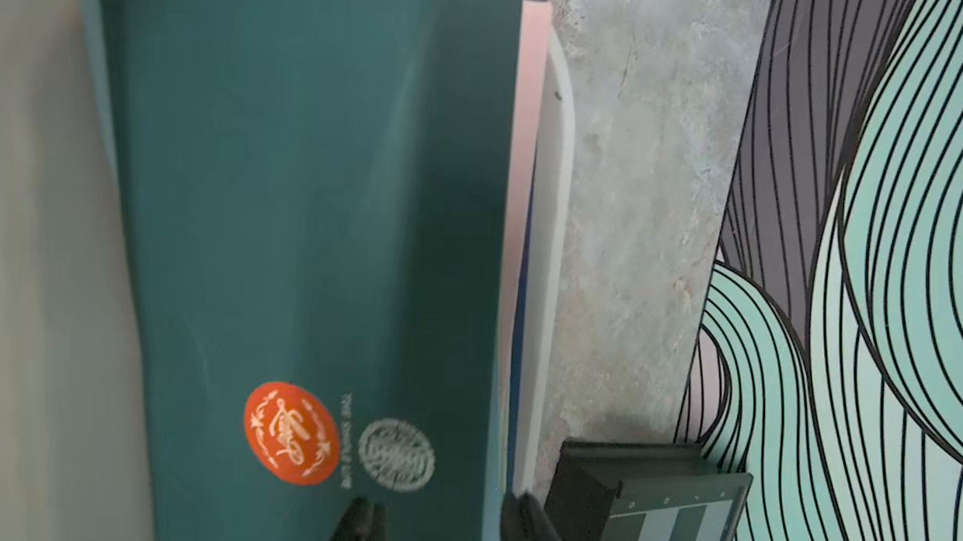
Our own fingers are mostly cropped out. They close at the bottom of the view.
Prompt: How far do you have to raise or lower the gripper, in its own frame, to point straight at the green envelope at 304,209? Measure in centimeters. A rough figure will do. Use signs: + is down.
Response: -4

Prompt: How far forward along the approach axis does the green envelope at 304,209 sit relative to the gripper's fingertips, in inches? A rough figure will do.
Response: 2

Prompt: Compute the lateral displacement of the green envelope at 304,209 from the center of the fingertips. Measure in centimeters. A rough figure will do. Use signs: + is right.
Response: -3

